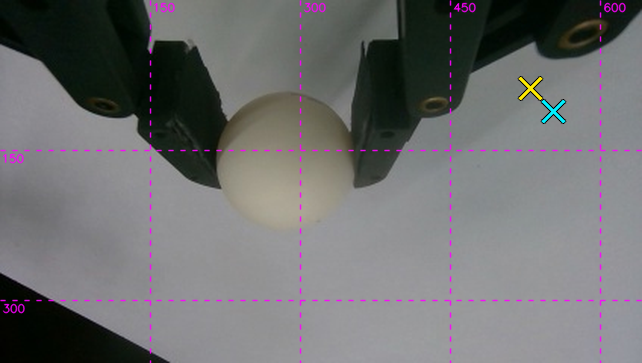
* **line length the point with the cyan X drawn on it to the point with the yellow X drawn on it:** 14 mm
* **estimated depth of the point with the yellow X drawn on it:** 126 mm
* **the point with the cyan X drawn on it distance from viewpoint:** 129 mm
